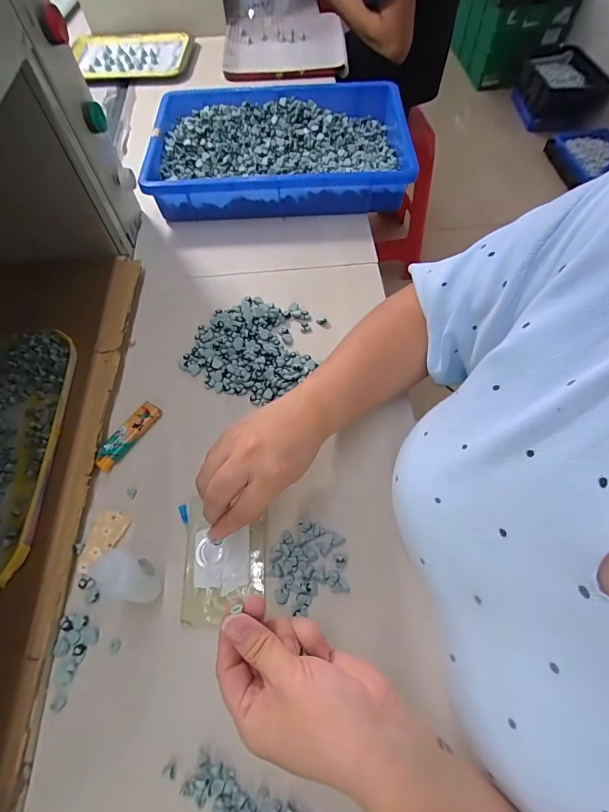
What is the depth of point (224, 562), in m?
0.33
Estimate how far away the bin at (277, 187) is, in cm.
57.8
